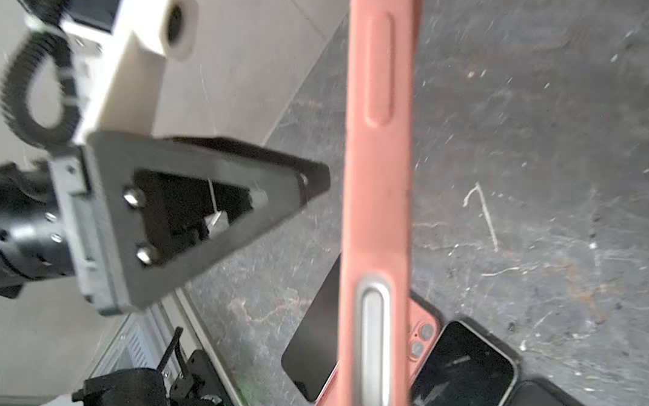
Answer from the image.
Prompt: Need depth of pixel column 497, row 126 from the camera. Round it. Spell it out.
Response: Forty centimetres.

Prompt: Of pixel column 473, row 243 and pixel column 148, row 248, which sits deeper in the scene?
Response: Pixel column 473, row 243.

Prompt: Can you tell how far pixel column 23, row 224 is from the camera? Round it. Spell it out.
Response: Twenty-one centimetres.

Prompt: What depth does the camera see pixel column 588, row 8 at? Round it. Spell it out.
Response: Thirty-eight centimetres.

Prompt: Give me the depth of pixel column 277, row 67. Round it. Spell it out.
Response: Seventy centimetres.

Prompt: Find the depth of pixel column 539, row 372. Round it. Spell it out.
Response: Twenty-nine centimetres.

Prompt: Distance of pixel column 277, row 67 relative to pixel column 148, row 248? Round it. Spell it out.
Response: Fifty-eight centimetres.

